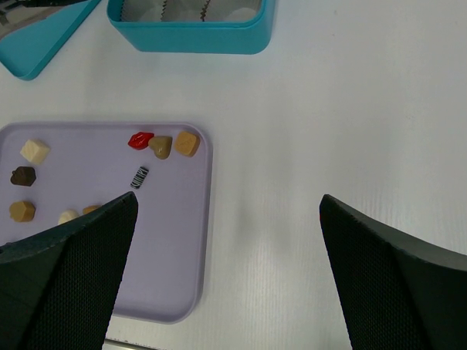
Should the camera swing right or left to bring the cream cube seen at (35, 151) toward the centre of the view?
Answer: left
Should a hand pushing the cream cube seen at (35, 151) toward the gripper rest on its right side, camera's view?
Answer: no
